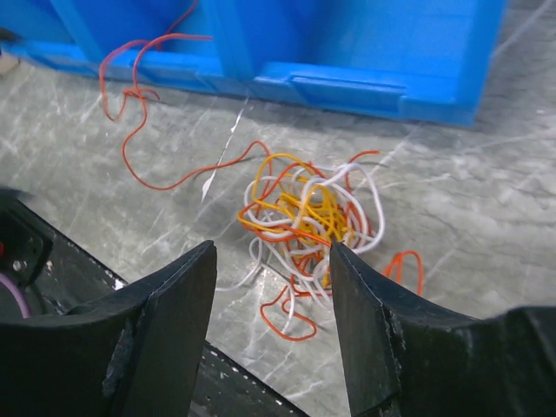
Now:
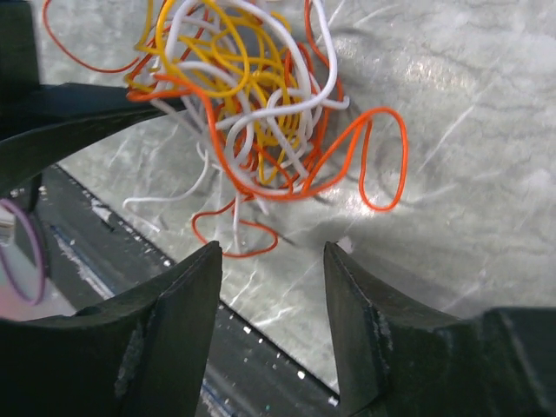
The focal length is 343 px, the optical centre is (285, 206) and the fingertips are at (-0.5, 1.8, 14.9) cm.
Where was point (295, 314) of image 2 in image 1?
[325, 386]
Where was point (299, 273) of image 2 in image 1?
[330, 353]
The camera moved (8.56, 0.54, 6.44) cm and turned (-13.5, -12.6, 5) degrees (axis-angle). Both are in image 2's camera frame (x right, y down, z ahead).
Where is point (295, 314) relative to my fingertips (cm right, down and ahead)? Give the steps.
In image 1: (325, 386)
Lens distortion: small
With the camera's turn undone = (325, 386) rotated by (13.5, 12.6, -5) degrees = (410, 292)
Disparity in x = 410 - 295 = 115 px
Pixels from centre = 410 - 285 = 125 px
Depth = (focal length · move right - pixels from centre · move ahead) / disparity = (343 · 8.56 - 125 · 6.44) / 115 = (2936.08 - 805) / 115 = 2131.08 / 115 = 18.5 cm
Right of the camera = (x - centre x) · depth / focal length = (295 - 285) · 18.5 / 343 = 0.5 cm
Down from the camera = (y - centre y) · depth / focal length = (314 - 206) · 18.5 / 343 = 5.8 cm
Offset = (right, down, depth) - fingertips = (0.5, 5.8, 18.5) - (-0.5, 1.8, 14.9) = (1.0, 4.0, 3.6) cm
Between the fingers? no
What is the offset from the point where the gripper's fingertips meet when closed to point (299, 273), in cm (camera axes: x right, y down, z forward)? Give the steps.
In image 1: (330, 353)
Lens distortion: small
With the camera's turn undone = (330, 353) rotated by (13.5, 12.6, -5) degrees = (414, 262)
Disparity in x = 414 - 299 = 115 px
Pixels from centre = 414 - 285 = 129 px
Depth = (focal length · move right - pixels from centre · move ahead) / disparity = (343 · 8.56 - 129 · 6.44) / 115 = (2936.08 - 830.76) / 115 = 2105.32 / 115 = 18.3 cm
Right of the camera = (x - centre x) · depth / focal length = (299 - 285) · 18.3 / 343 = 0.7 cm
Down from the camera = (y - centre y) · depth / focal length = (273 - 206) · 18.3 / 343 = 3.6 cm
Offset = (right, down, depth) - fingertips = (0.7, 3.6, 18.3) - (-0.5, 1.8, 14.9) = (1.2, 1.8, 3.4) cm
Between the fingers? no
